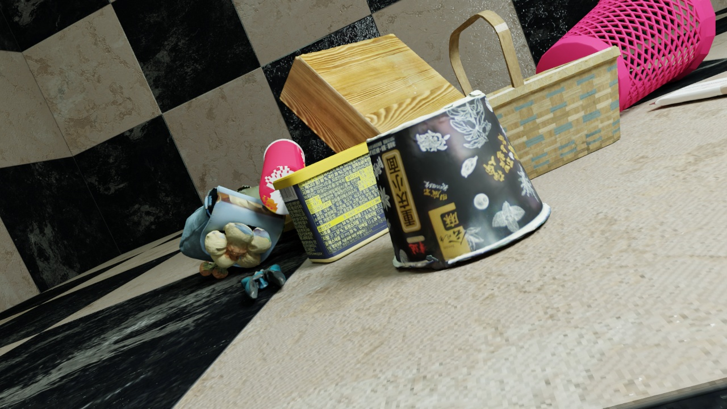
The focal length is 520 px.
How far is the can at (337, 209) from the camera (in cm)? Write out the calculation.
Edges: (294, 227), (377, 188)
True span across the line of sight ≈ 10.8 cm
Span in pixels = √((377 − 294)² + (227 − 188)²) = 92 px
Depth = focal length × true span ÷ span in pixels = 520 × 10.8 ÷ 92 = 61.0 cm
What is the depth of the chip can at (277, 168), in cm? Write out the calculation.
Edges: (292, 140), (268, 209)
True span across the line of sight ≈ 11.0 cm
Span in pixels = √((292 − 268)² + (209 − 140)²) = 73 px
Depth = focal length × true span ÷ span in pixels = 520 × 11.0 ÷ 73 = 78.4 cm
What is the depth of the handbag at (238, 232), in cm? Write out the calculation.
Edges: (190, 215), (275, 246)
True span across the line of sight ≈ 13.3 cm
Span in pixels = √((275 − 190)² + (246 − 215)²) = 90 px
Depth = focal length × true span ÷ span in pixels = 520 × 13.3 ÷ 90 = 76.8 cm
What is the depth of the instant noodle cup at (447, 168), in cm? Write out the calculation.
Edges: (393, 262), (539, 196)
True span across the line of sight ≈ 13.4 cm
Span in pixels = √((539 − 393)² + (262 − 196)²) = 160 px
Depth = focal length × true span ÷ span in pixels = 520 × 13.4 ÷ 160 = 43.5 cm
